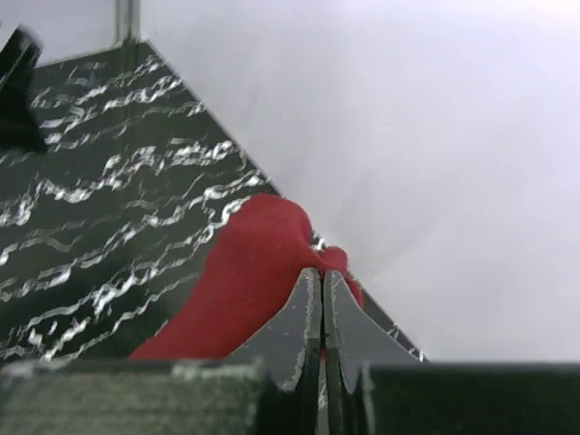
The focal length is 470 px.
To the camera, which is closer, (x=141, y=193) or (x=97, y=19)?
(x=141, y=193)

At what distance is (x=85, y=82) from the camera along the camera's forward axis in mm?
779

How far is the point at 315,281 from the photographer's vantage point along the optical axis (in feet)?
0.44

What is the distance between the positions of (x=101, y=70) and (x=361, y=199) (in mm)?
496

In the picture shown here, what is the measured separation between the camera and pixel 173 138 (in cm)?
77.2

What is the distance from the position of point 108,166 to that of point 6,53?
0.39 meters

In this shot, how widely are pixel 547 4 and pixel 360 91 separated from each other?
22.8cm

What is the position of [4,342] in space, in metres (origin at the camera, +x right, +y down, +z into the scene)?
(-0.322, 0.141, 0.548)

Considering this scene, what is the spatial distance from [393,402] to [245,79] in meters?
0.71

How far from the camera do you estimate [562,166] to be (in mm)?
407

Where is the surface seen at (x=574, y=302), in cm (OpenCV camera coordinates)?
(29.6, 8.8, 45.9)

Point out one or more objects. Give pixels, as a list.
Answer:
- cloth (245,274)

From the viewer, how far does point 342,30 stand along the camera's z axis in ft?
1.73

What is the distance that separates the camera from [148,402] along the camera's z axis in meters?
0.03

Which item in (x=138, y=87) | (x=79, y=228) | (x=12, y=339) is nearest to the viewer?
(x=12, y=339)

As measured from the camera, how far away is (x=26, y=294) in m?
0.58

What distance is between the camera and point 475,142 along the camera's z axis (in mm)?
463

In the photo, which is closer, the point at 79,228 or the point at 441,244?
the point at 441,244
